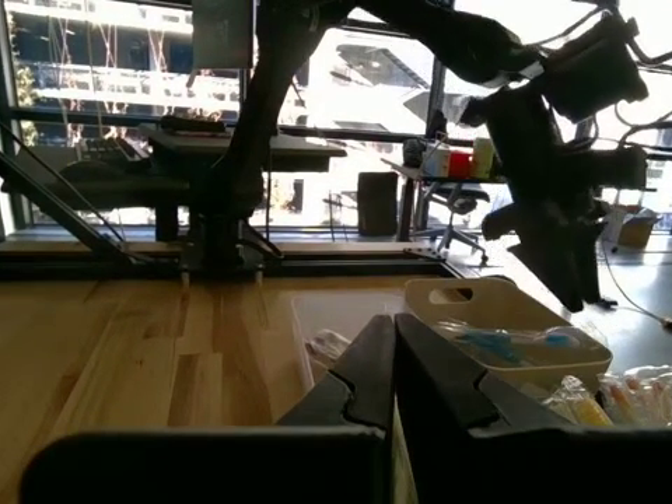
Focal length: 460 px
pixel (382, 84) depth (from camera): 344.0 centimeters
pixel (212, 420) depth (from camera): 39.4 centimeters
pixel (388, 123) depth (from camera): 352.1 centimeters
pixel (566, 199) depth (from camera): 37.7 centimeters
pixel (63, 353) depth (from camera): 47.8 centimeters
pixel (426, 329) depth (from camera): 9.3 centimeters
